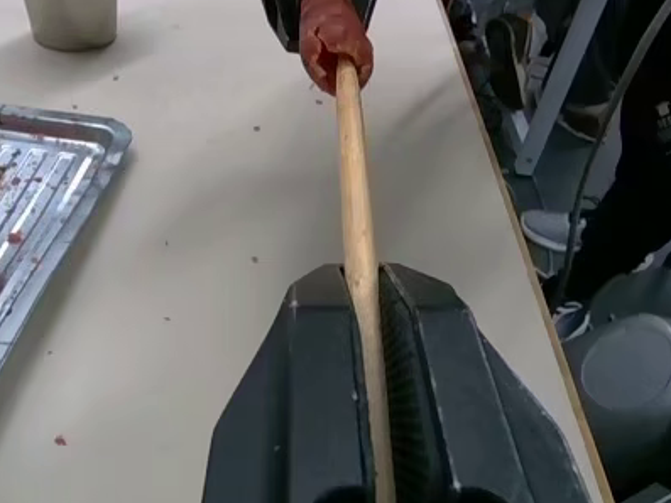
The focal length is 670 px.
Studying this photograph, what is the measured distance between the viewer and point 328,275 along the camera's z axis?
0.089m

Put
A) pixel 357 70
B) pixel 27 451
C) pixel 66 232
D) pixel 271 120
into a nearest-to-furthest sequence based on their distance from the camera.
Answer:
pixel 357 70 < pixel 27 451 < pixel 66 232 < pixel 271 120

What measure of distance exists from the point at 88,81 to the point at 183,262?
0.154m

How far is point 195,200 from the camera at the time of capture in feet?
0.913

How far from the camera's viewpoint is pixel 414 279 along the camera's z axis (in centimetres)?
8.9

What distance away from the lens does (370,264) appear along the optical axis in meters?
0.100

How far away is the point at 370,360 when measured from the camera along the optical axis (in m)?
0.086

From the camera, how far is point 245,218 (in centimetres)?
27.3

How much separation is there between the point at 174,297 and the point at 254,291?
0.028 meters

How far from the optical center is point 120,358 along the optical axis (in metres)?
0.211

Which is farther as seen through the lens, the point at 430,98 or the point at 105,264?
the point at 430,98

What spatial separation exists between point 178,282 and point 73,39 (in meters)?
0.205

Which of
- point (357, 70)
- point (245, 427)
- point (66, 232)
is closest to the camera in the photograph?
point (245, 427)

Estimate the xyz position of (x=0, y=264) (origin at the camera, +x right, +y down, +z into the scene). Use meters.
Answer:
(-0.122, 0.005, 0.237)

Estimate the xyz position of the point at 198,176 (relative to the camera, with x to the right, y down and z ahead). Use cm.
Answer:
(-6.0, -3.3, 29.1)

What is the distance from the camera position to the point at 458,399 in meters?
0.067

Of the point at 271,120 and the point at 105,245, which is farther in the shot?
the point at 271,120

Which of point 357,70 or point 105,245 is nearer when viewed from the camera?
point 357,70

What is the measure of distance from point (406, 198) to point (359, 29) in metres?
0.145

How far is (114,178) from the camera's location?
28.0 centimetres

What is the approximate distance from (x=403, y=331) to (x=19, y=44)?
37.2cm

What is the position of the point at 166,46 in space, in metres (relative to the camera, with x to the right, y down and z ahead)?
(-0.099, -0.120, 0.384)

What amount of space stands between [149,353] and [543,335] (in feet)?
0.448
